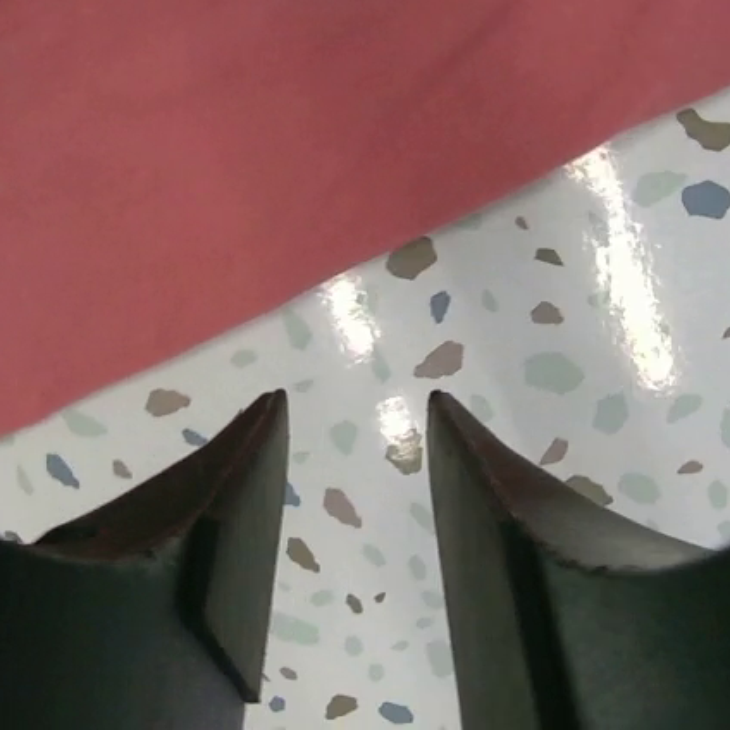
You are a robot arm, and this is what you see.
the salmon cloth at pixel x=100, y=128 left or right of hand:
left
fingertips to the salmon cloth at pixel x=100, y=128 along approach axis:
0.135 m
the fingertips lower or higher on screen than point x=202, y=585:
higher
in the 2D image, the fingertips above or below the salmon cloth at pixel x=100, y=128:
below
